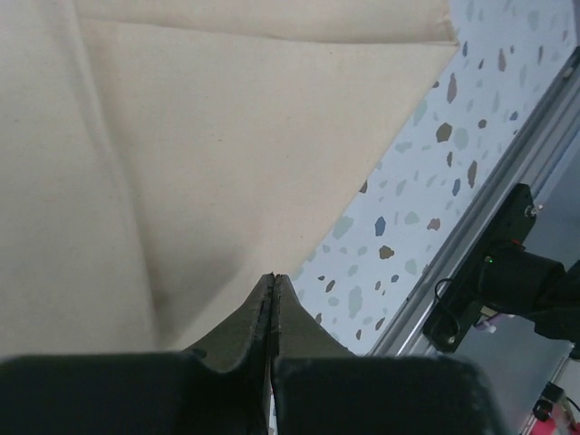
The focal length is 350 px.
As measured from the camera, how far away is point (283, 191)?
0.178 meters

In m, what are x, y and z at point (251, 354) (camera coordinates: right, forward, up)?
(-0.009, 0.072, -0.027)

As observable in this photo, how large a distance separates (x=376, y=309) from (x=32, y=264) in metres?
0.249

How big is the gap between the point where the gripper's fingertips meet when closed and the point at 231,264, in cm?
2.8

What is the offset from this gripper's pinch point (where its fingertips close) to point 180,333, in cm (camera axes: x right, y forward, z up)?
(-4.3, 0.7, -2.6)

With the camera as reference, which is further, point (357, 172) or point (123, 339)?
point (357, 172)

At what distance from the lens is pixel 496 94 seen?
0.321 meters

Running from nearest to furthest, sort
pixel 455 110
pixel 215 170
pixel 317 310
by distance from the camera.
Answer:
pixel 215 170, pixel 317 310, pixel 455 110

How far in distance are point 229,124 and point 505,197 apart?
13.28 inches

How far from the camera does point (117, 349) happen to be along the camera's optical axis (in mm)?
136

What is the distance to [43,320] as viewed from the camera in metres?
0.120

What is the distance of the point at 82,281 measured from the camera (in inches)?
4.88

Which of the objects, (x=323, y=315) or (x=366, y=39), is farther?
(x=323, y=315)

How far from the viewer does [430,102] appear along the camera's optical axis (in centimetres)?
27.0

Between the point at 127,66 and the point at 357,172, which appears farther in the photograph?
the point at 357,172

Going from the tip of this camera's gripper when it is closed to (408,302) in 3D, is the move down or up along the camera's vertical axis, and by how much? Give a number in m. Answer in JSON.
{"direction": "down", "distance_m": 0.051}

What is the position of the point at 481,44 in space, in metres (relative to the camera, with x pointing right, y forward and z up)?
(0.153, 0.288, 0.145)

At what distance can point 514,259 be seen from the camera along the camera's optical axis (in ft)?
1.137

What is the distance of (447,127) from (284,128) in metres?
0.178

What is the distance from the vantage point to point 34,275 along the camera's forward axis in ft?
0.380

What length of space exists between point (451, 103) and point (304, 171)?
0.173 metres

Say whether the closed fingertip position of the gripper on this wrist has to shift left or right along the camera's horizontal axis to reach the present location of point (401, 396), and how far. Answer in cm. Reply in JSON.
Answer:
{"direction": "right", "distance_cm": 1.8}

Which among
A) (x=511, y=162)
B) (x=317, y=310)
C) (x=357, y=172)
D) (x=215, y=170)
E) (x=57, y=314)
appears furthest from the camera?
(x=511, y=162)

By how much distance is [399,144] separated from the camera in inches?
10.29

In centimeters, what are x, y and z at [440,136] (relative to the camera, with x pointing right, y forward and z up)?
(11.9, 28.8, 6.9)

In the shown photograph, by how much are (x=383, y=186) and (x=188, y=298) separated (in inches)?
6.60

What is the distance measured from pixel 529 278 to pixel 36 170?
0.377 meters
